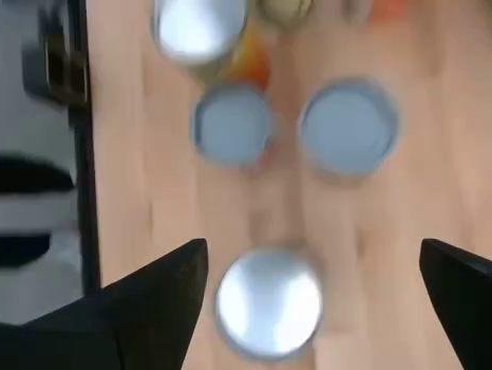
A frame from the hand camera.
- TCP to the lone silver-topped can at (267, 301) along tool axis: 0.068 m.
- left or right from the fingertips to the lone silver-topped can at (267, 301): Left.
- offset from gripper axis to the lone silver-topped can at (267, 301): Left: 0.021 m, then down: 0.074 m.
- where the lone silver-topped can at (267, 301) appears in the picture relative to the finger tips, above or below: Below.
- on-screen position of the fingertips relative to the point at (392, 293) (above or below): Above.
